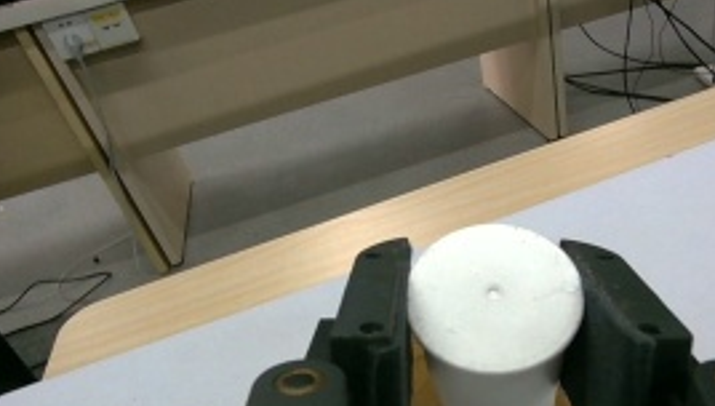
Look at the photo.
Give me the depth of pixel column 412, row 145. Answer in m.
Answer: 2.00 m
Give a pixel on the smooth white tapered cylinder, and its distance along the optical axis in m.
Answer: column 492, row 329, 0.09 m
